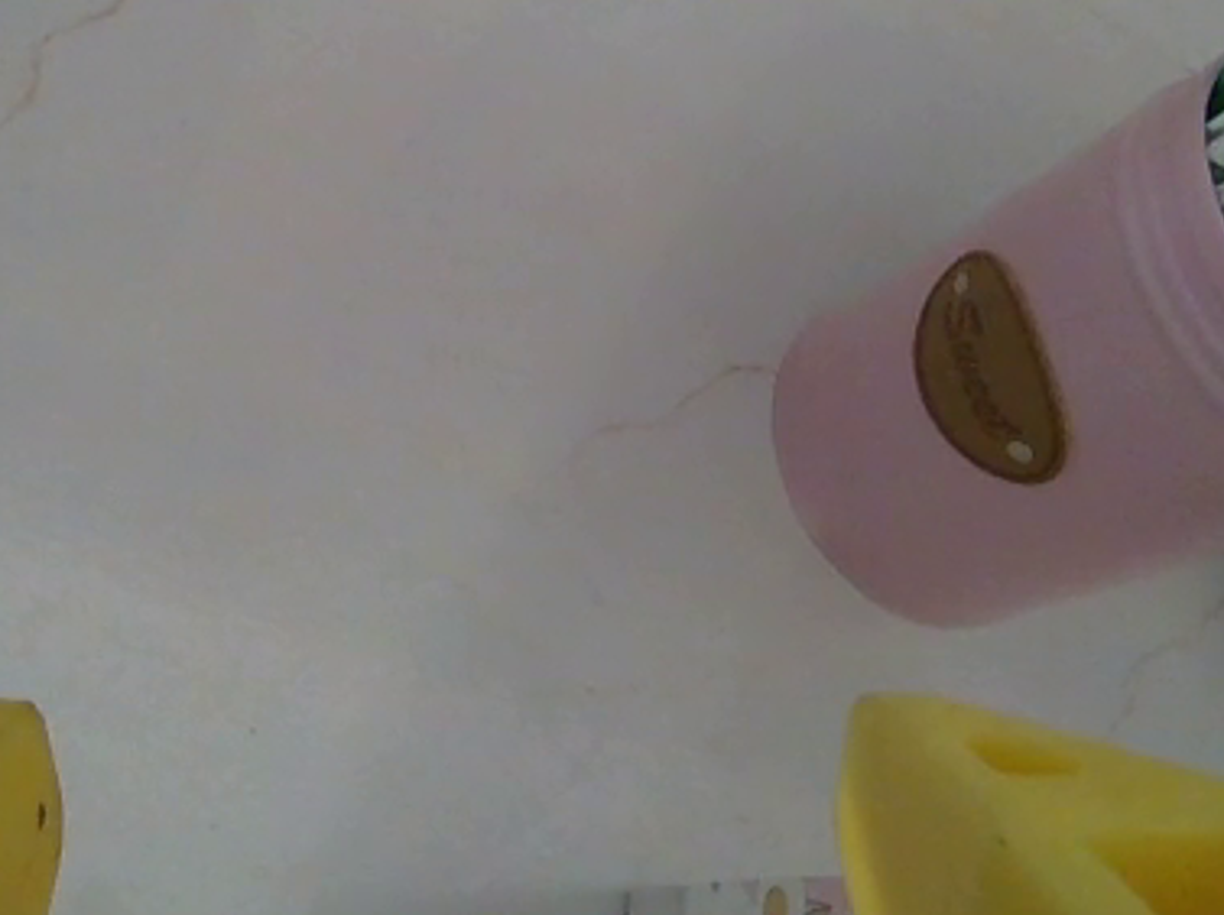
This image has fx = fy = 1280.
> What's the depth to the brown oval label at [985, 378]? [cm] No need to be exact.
Somewhere near 30 centimetres.
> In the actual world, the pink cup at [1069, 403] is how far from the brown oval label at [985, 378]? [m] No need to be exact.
That's roughly 0.02 metres.
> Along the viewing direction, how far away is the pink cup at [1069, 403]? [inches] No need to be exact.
About 11 inches from the camera.
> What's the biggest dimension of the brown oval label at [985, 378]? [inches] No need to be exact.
Estimated 2 inches.
